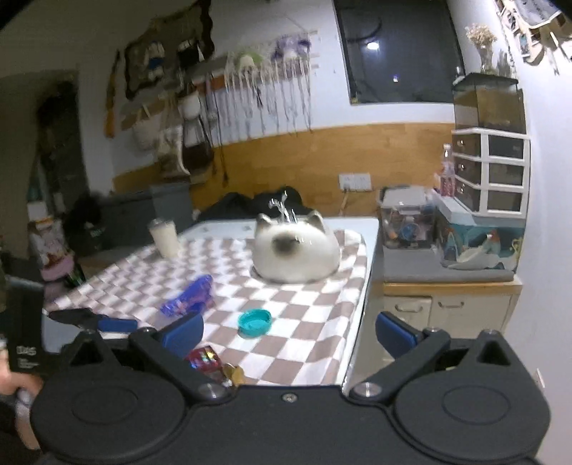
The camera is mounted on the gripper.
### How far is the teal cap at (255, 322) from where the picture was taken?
It's about 391 millimeters away.

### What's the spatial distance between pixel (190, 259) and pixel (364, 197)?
Estimated: 1028 millimeters.

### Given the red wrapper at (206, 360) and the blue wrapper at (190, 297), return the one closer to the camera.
Pretty sure it's the red wrapper.

